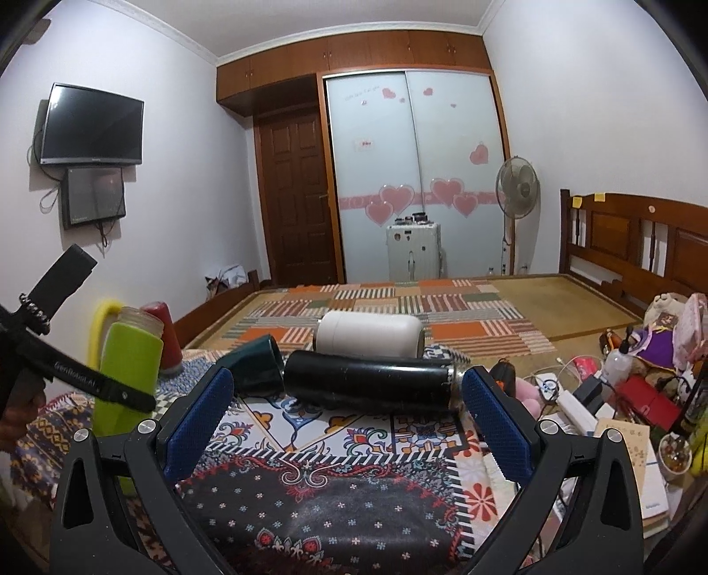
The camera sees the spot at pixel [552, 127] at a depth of 42.7 inches.
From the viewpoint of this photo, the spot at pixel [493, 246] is 80.2 inches away.
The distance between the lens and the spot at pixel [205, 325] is 40.6 inches.
